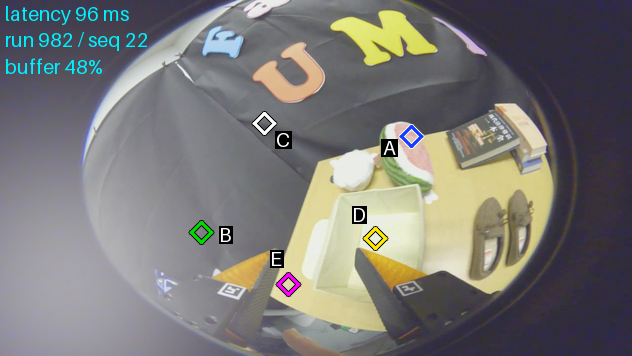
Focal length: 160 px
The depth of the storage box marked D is 41.3 centimeters.
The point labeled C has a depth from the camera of 76.5 centimeters.
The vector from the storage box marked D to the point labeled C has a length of 79.2 centimeters.
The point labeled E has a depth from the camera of 45.0 centimeters.
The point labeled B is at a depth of 69.1 centimeters.
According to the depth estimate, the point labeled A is 42.3 centimeters from the camera.
